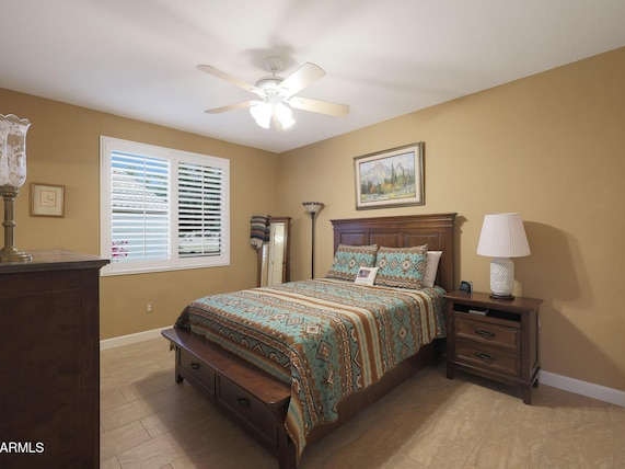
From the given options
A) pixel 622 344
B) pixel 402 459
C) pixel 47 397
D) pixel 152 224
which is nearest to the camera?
pixel 47 397

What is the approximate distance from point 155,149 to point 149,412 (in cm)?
297

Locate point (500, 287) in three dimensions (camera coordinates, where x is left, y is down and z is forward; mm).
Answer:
(-1606, 453, 2581)

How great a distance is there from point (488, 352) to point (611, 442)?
80cm

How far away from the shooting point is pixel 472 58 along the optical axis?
2.43 meters

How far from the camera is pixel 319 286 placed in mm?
3175

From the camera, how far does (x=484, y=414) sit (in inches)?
84.9

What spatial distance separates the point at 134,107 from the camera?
11.1ft

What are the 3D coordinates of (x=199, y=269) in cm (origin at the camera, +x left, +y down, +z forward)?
(158, 48, 428)

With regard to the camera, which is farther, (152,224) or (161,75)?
(152,224)

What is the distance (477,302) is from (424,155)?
1.73 m

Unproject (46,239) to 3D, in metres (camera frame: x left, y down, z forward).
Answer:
(2.73, 0.05, 3.15)

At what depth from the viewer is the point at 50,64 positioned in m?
2.50

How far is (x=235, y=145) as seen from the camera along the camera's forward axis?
4.66m

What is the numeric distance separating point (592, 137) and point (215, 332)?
3.35m

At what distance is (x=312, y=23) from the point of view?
2.03 metres

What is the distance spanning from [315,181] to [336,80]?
1970 millimetres

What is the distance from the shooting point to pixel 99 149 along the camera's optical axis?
3436 mm

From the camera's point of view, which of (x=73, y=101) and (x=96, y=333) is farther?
(x=73, y=101)

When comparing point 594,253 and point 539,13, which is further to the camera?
point 594,253

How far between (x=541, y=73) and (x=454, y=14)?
1284mm

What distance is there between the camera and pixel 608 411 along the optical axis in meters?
2.20

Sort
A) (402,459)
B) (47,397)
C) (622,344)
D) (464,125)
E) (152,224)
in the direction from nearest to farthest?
1. (47,397)
2. (402,459)
3. (622,344)
4. (464,125)
5. (152,224)
